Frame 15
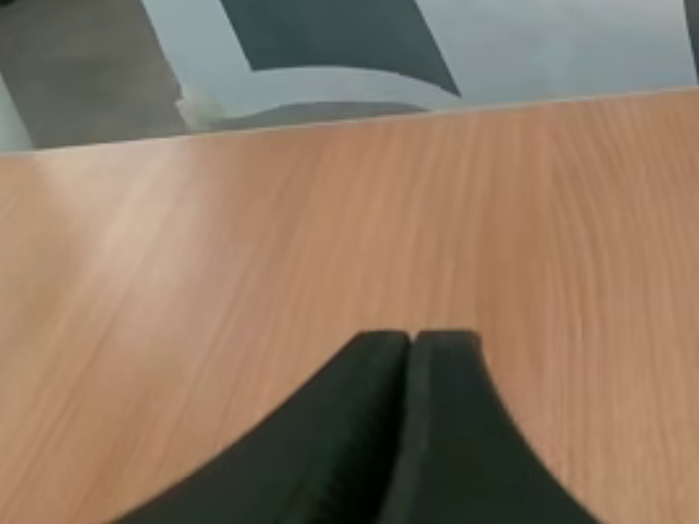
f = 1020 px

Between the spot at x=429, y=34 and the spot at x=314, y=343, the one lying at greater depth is the spot at x=429, y=34.
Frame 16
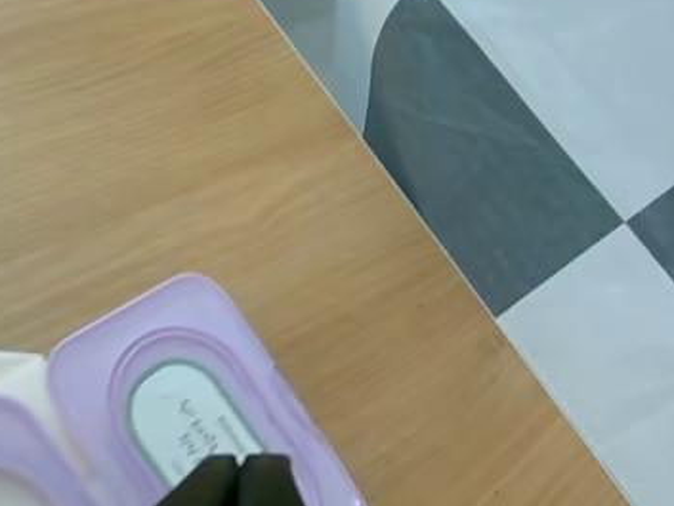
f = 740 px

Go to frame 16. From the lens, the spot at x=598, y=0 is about thirty-two centimetres away.
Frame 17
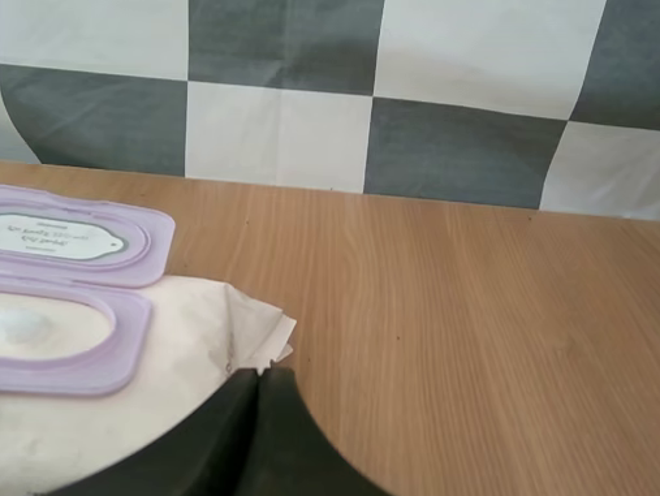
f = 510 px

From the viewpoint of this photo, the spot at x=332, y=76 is forty-one centimetres away.
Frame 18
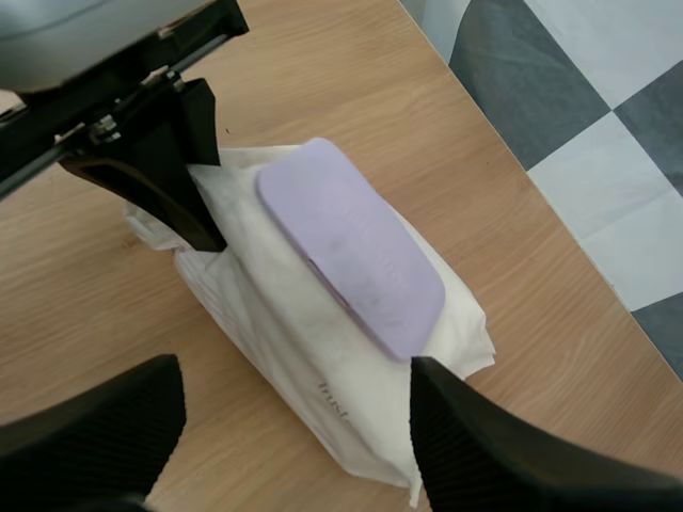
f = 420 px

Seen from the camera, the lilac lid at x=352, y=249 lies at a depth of eighteen centimetres.
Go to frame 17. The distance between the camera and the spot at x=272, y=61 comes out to forty-one centimetres.
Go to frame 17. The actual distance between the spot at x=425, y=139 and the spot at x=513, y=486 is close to twenty-eight centimetres.
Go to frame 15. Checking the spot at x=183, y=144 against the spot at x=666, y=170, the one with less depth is the spot at x=666, y=170.
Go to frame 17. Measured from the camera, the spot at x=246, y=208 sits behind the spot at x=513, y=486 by eighteen centimetres.
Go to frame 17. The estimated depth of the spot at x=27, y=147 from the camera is forty-four centimetres.
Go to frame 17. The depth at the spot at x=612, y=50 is thirty-seven centimetres.
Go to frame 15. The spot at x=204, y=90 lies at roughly fifty-three centimetres from the camera.
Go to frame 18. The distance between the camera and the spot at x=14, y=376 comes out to twenty-one centimetres.
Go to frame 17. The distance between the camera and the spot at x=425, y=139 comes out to forty-three centimetres.
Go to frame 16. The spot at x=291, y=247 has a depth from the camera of thirty-six centimetres.
